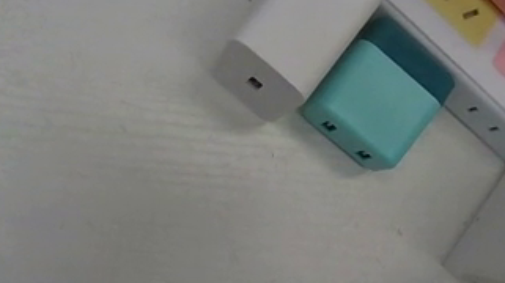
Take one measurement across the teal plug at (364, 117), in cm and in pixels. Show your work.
Physical span ≈ 3.7 cm
Opposite edges: (340, 146), (403, 70)
Apparent span = sqrt((403 - 340)^2 + (146 - 70)^2) = 99 px
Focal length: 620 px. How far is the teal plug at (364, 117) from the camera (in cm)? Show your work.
Distance = focal length * physical span / apparent span = 620 * 3.7 / 99 = 23.2 cm
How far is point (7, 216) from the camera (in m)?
0.217
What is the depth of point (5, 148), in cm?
21.7
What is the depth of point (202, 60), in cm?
23.7
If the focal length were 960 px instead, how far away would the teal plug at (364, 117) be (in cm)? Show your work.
Distance = focal length * physical span / apparent span = 960 * 3.7 / 99 = 35.9 cm
